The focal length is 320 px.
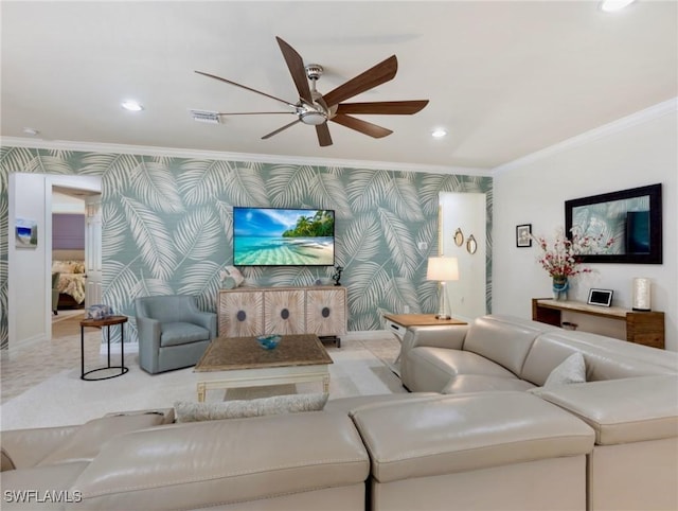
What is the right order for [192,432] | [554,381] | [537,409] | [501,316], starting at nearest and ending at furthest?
1. [192,432]
2. [537,409]
3. [554,381]
4. [501,316]

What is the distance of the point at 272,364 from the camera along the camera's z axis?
2445 mm

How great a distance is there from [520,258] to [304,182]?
3.43m

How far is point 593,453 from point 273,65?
2.77m

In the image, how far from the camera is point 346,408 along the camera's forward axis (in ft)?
5.65

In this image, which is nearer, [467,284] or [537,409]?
[537,409]

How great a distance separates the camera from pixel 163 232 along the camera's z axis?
4402 millimetres

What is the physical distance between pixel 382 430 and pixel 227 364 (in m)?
1.82

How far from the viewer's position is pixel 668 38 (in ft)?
6.91

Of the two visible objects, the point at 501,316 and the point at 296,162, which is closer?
the point at 501,316

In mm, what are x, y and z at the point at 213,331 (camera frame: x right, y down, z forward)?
(-1476, 890, 3746)

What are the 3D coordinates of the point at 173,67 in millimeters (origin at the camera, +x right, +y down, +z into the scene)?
(-1253, -1421, 2408)

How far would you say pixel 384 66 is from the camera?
1.84 meters

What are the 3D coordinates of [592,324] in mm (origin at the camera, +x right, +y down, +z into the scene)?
(2934, 802, 3686)

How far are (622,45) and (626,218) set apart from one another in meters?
1.89

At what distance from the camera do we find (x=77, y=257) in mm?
7809

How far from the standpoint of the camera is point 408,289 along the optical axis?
16.9 ft

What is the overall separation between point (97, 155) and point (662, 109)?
6.34 meters

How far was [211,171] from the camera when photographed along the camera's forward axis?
454cm

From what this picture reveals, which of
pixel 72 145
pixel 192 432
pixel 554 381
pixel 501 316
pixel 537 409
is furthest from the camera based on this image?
pixel 72 145

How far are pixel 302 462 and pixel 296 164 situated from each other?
4.45 m

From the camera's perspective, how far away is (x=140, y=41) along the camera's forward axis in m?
2.12
